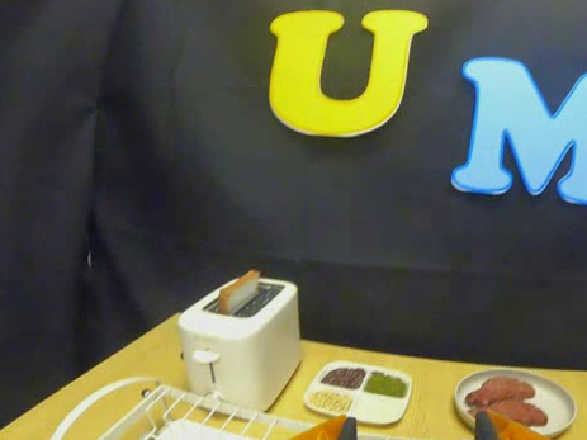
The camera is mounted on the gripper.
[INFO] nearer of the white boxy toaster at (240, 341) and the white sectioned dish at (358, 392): the white boxy toaster
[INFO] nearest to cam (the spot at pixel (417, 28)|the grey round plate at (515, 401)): the grey round plate at (515, 401)
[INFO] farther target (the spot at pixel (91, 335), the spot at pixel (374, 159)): the spot at pixel (91, 335)
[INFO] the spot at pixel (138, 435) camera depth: 17.9 inches
